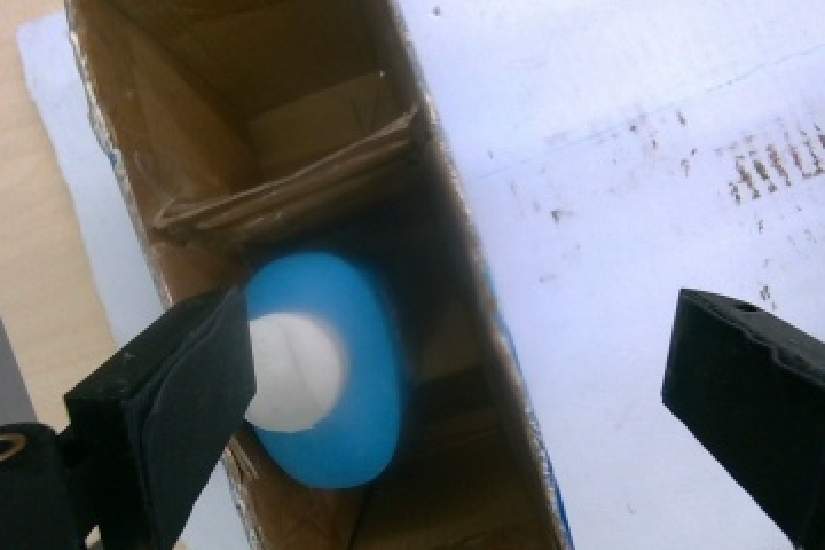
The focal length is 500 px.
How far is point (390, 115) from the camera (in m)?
0.325
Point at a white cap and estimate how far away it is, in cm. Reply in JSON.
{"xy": [299, 349], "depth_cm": 13.1}
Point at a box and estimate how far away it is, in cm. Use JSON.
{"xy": [264, 113], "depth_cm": 32.8}
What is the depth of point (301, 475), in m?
0.167
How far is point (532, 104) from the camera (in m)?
0.326
